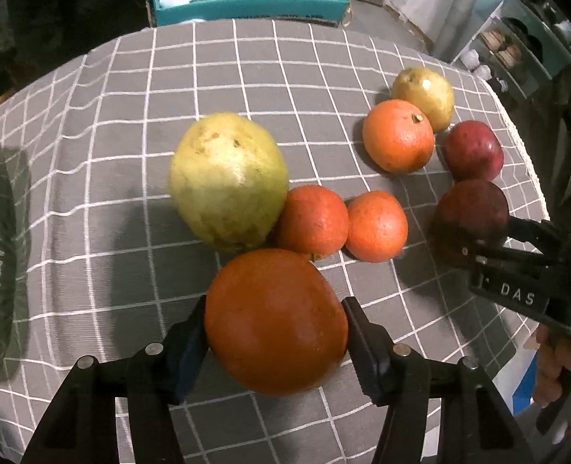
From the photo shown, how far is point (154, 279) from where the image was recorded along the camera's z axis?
12.9cm

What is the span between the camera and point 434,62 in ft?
0.808

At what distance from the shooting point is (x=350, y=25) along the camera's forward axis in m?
0.889

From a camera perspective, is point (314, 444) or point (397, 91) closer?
point (314, 444)

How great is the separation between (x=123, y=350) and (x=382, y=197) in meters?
0.178

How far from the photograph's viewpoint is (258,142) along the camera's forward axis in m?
0.108

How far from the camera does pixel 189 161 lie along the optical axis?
0.104 m

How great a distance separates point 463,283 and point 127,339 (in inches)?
10.26

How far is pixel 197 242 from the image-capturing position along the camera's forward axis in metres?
0.145

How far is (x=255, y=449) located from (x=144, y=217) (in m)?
0.157

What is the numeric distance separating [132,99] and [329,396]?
254 mm

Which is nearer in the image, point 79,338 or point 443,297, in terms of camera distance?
point 79,338

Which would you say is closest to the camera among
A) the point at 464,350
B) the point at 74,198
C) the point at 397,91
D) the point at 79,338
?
the point at 79,338

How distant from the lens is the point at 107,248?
12.0 cm

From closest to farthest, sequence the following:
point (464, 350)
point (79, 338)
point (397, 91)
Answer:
1. point (79, 338)
2. point (464, 350)
3. point (397, 91)

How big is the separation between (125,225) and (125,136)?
67mm

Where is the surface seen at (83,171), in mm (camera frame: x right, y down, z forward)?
(-134, -41, 123)

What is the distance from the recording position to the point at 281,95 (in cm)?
19.4

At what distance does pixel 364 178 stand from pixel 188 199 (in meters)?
0.141

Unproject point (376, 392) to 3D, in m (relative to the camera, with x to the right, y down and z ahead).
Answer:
(0.028, 0.049, 0.062)

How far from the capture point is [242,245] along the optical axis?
0.377 ft

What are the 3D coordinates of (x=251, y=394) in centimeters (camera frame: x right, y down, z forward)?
(-1.9, 9.5, 12.3)

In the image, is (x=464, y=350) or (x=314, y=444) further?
(x=464, y=350)
